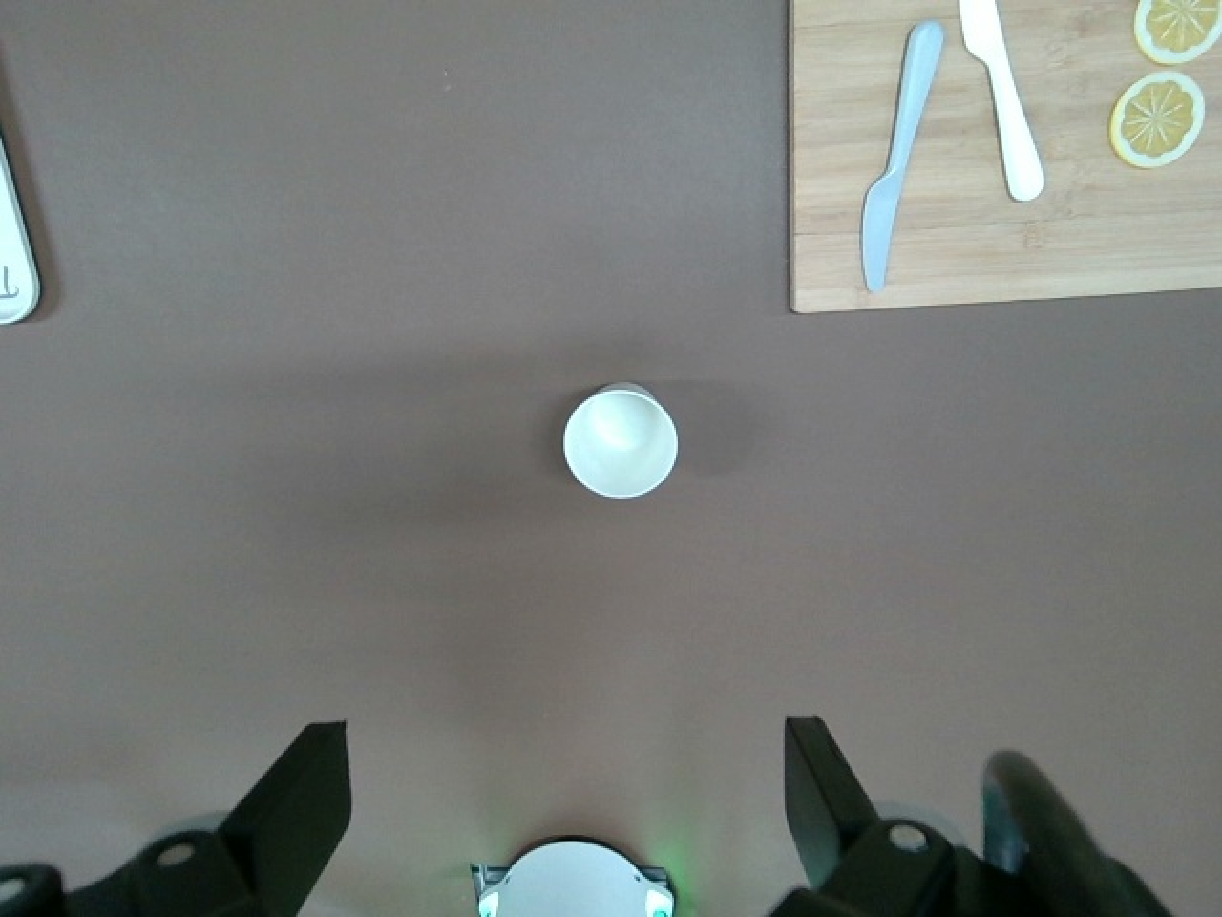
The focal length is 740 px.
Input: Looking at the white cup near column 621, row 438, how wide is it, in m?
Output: 0.082 m
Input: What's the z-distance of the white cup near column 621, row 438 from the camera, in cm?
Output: 56.6 cm
